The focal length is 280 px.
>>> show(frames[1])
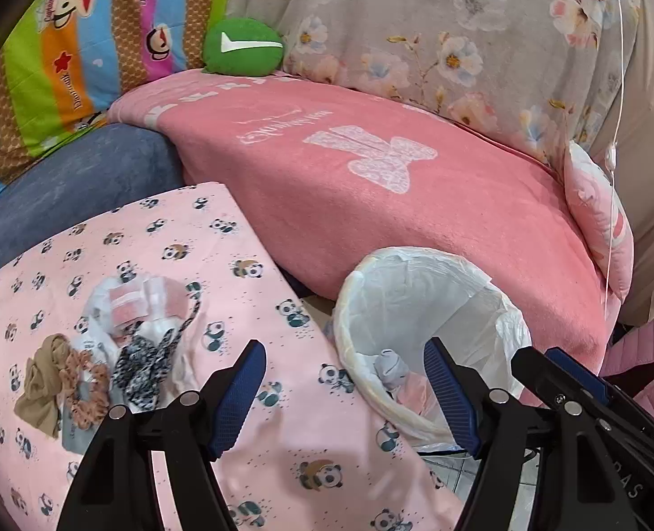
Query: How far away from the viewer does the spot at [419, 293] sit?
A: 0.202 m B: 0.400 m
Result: B
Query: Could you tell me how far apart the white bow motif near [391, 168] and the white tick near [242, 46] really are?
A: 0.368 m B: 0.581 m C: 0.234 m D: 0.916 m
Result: D
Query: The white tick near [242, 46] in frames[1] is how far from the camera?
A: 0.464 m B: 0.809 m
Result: B
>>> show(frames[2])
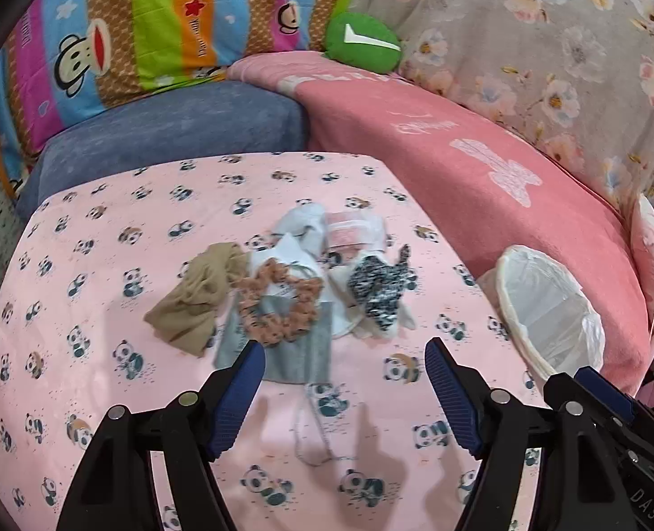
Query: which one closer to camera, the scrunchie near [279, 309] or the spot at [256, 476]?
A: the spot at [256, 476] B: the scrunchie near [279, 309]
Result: A
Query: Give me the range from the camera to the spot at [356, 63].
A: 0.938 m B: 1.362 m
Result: A
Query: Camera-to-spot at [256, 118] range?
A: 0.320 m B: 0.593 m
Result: B
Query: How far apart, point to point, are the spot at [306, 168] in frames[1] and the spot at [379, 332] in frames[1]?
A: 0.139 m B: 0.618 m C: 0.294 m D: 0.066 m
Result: C
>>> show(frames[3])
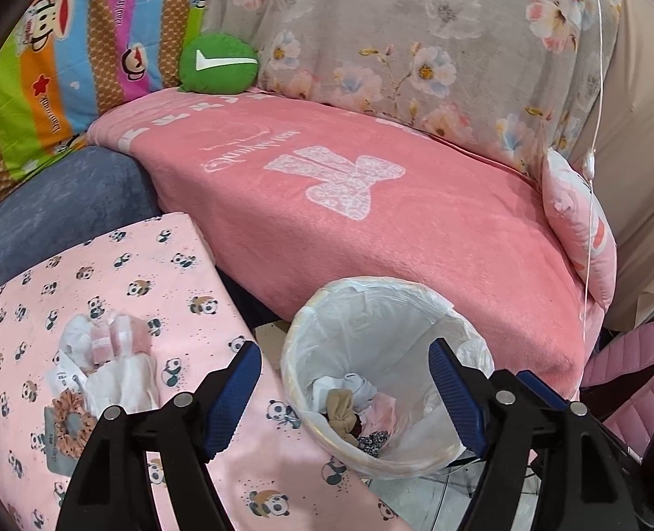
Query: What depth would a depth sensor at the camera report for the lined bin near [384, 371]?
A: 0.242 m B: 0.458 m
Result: B
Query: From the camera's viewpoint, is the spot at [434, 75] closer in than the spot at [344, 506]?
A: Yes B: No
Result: B
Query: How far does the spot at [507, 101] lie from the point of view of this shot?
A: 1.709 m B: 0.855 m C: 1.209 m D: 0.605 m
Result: D
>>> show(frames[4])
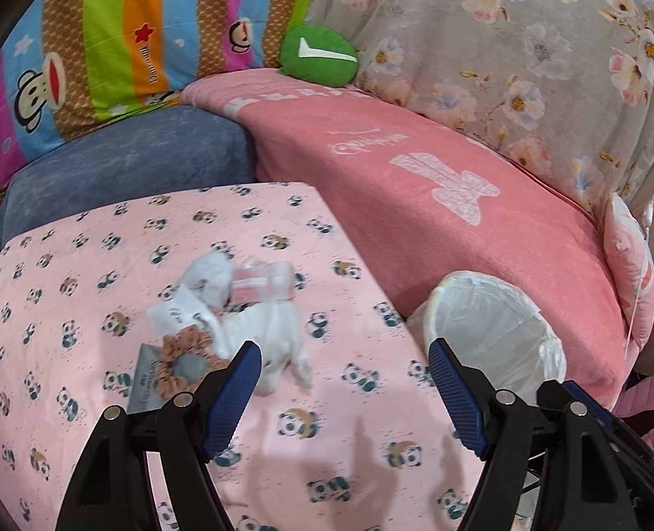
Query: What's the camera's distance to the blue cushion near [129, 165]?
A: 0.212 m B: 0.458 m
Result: B
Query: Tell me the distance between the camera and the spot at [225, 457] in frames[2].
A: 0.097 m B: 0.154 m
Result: B
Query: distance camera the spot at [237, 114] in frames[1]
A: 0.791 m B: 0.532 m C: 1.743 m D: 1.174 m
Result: B
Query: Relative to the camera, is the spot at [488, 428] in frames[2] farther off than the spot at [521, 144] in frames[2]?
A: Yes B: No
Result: B
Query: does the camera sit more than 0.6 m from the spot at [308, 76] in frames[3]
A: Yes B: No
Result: A
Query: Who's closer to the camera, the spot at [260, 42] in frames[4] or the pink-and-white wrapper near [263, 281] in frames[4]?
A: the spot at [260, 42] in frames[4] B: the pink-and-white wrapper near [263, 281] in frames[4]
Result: B
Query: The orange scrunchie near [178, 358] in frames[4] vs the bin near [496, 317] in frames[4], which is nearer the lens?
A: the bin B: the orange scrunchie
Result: B
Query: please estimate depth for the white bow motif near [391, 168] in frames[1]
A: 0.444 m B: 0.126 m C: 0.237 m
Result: A
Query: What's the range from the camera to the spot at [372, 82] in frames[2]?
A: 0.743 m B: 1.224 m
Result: A
